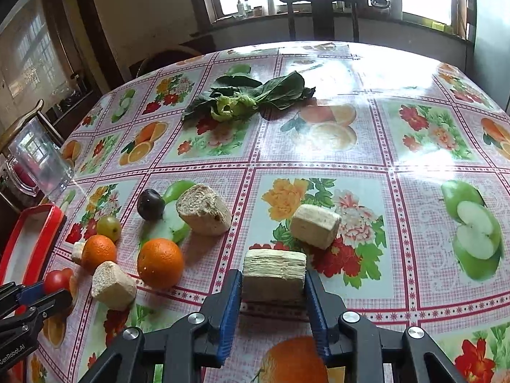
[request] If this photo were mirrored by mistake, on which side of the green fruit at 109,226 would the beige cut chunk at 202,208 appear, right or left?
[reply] left
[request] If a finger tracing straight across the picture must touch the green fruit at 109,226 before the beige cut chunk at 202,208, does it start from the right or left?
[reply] left
